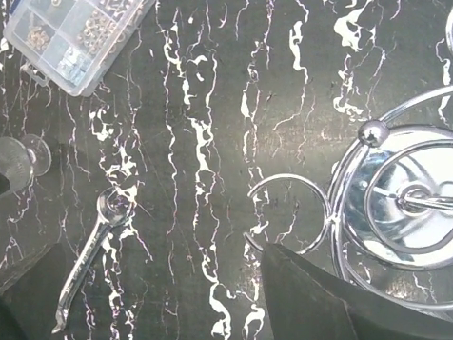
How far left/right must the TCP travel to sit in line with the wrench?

Left 0.062 m

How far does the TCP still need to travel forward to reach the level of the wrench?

Approximately 0.250 m

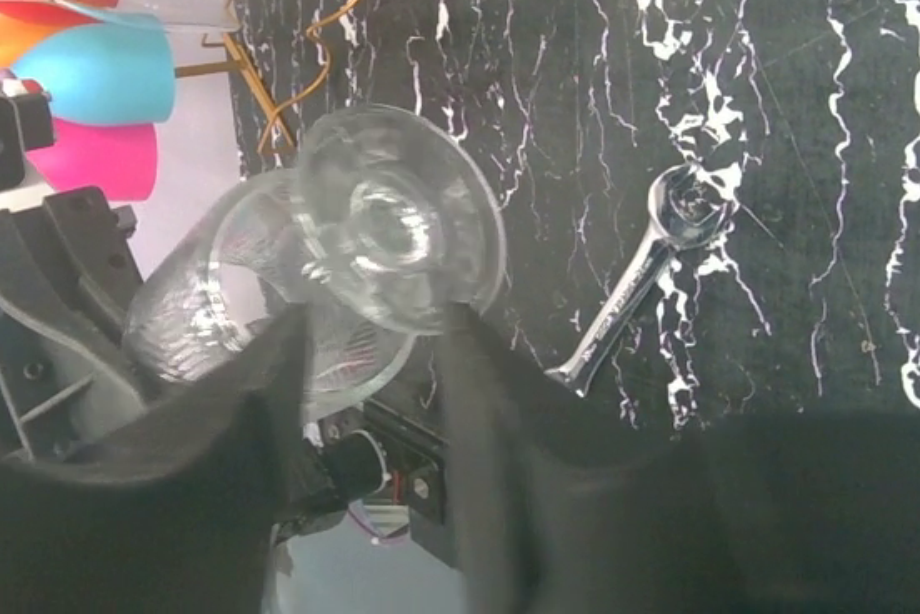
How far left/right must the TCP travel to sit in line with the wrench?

Right 0.182 m

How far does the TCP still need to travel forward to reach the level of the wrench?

Approximately 0.187 m

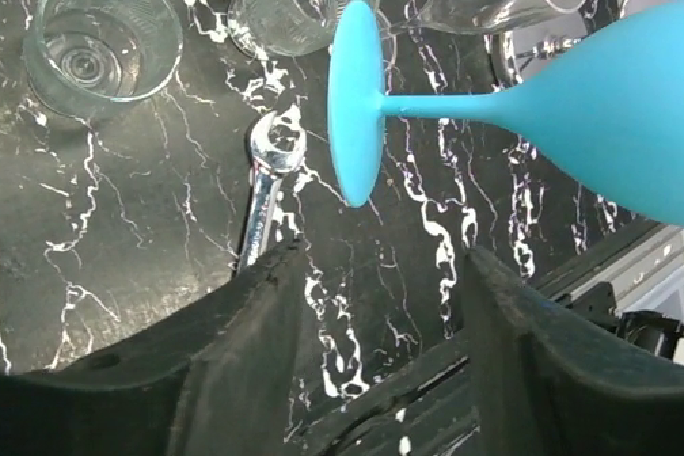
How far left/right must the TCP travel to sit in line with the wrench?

Left 0.083 m

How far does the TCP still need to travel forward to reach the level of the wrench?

Approximately 0.221 m

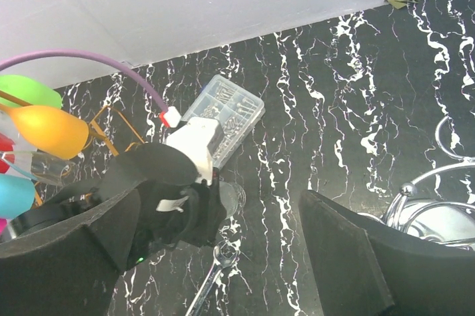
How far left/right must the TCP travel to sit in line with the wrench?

Right 0.004 m

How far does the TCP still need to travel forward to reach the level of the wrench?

Approximately 0.119 m

